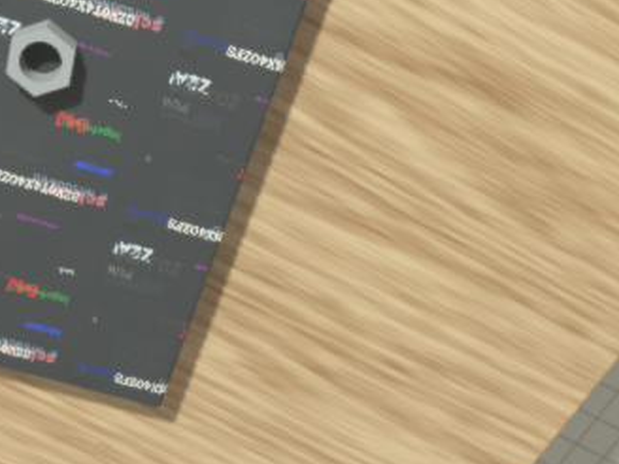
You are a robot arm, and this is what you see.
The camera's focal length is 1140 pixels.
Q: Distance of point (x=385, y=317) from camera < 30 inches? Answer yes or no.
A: yes
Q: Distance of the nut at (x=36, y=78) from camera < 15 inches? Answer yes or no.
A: yes
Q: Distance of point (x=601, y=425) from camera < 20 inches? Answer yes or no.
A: no
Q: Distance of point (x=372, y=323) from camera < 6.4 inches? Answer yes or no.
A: no
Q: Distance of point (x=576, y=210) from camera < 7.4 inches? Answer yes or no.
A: no
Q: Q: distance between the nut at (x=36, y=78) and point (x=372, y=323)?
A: 0.129 metres
